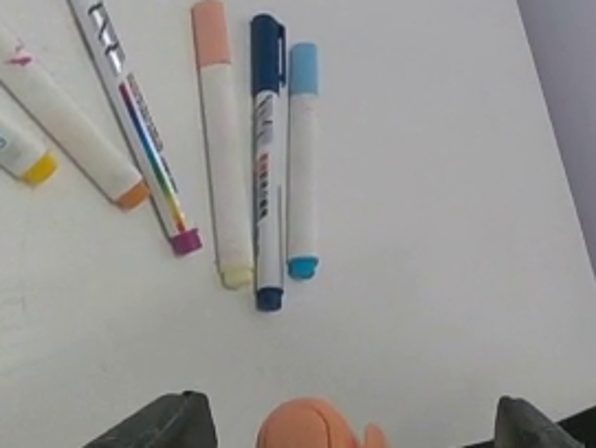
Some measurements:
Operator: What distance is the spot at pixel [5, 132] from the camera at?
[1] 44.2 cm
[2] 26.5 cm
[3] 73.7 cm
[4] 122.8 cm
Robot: [2] 26.5 cm
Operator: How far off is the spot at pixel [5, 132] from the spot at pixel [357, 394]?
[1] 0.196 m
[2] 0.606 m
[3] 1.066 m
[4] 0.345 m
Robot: [1] 0.196 m
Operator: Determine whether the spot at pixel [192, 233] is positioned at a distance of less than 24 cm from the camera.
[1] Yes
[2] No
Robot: [2] No
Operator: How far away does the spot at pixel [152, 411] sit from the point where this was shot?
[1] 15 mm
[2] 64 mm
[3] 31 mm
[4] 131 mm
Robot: [4] 131 mm
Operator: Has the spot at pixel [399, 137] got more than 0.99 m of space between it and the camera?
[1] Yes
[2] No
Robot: [2] No
